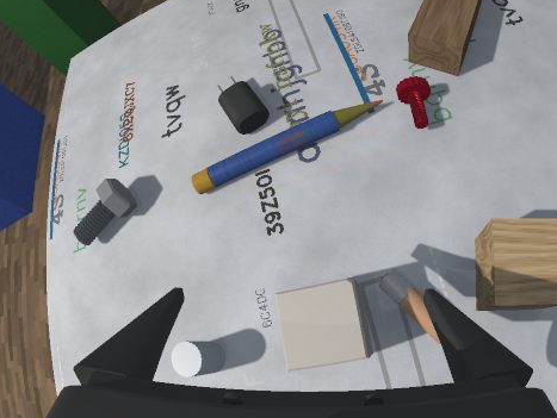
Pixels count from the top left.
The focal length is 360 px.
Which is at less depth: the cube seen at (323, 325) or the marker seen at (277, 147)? the cube
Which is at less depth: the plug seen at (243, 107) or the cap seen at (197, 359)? the cap
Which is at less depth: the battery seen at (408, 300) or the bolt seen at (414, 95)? the battery
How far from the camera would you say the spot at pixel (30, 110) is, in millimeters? 1682mm
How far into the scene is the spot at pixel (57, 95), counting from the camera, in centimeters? 183.2cm
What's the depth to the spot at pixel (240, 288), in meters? 0.235m
